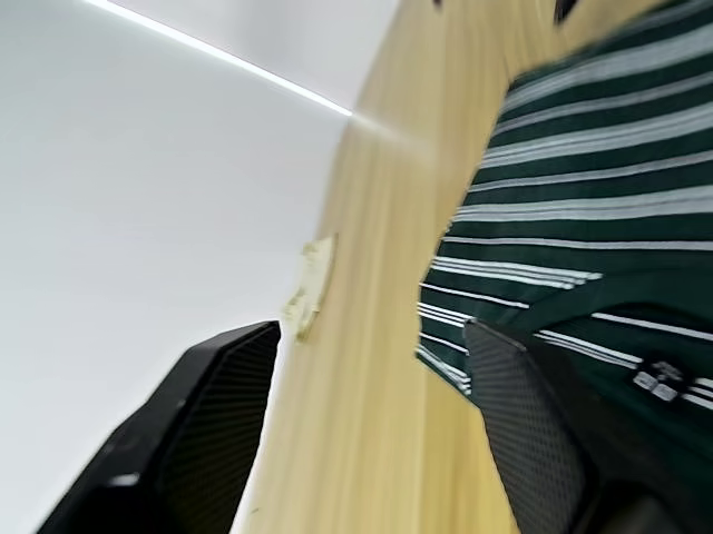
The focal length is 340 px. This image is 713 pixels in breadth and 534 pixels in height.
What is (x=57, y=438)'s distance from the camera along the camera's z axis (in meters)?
0.494

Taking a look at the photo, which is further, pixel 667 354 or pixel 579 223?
pixel 579 223

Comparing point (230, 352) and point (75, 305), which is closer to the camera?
point (230, 352)

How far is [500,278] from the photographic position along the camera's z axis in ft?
0.698

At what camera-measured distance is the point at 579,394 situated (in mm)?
60

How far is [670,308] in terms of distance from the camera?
13.3 cm

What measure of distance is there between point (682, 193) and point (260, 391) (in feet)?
0.612

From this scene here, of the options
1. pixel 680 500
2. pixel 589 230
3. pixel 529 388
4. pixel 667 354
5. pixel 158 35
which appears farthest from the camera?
pixel 158 35

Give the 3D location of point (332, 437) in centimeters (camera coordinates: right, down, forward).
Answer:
(-3.4, 16.6, 38.0)

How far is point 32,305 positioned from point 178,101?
1.696 ft

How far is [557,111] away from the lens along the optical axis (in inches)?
8.30

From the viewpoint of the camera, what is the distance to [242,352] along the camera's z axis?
0.075 metres

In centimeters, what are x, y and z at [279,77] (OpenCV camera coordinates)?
(-22.2, -56.6, 89.5)

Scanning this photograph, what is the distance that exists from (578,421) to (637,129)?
18.4cm

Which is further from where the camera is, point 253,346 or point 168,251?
point 168,251

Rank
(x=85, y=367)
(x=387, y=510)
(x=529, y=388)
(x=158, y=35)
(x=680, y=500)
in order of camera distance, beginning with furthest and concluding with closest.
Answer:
1. (x=158, y=35)
2. (x=85, y=367)
3. (x=387, y=510)
4. (x=529, y=388)
5. (x=680, y=500)

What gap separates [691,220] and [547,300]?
6.6 centimetres

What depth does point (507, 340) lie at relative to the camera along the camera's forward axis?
2.99 inches

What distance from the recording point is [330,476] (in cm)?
35.5

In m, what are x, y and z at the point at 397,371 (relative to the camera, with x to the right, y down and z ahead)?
(0.030, 0.071, 0.294)

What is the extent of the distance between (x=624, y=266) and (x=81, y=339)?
2.316ft

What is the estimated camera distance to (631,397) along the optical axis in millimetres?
133

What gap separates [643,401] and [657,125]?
5.18 inches
